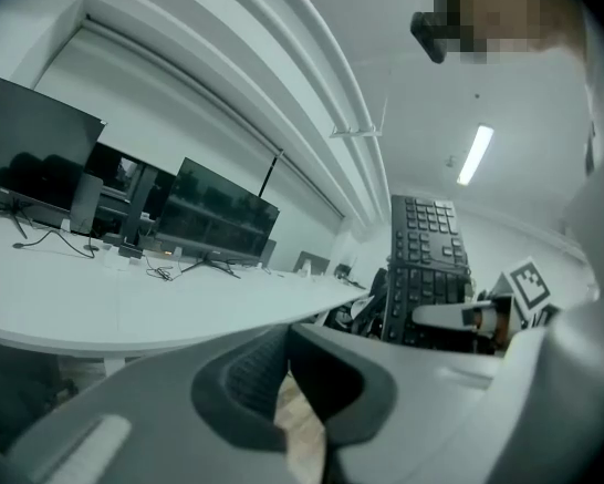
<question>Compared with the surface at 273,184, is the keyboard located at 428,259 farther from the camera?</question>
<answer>No.</answer>
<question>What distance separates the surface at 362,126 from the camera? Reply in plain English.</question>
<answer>Its depth is about 1090 millimetres.</answer>
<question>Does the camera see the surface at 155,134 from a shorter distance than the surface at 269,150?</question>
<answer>Yes.</answer>
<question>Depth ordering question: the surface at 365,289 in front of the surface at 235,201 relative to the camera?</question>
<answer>No.</answer>
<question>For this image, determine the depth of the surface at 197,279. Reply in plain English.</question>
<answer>646 millimetres, roughly.</answer>
